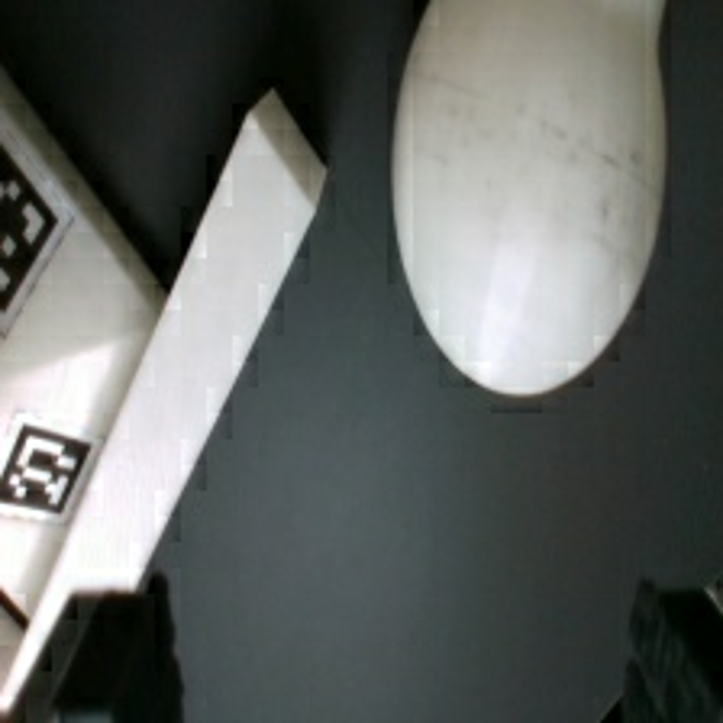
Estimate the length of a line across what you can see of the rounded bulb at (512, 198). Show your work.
Real span: about 5.2 cm
Edges: (395, 198), (660, 198)
Span in pixels = 660 - 395 = 265 px
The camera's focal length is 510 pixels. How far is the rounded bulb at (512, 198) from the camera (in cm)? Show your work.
Depth = focal length * real span / span in pixels = 510 * 5.2 / 265 = 10.0 cm
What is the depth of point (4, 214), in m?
0.144
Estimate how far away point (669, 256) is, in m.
0.156
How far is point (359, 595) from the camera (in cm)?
18.6
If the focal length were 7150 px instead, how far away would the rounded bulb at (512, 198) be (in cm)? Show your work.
Depth = focal length * real span / span in pixels = 7150 * 5.2 / 265 = 140.3 cm
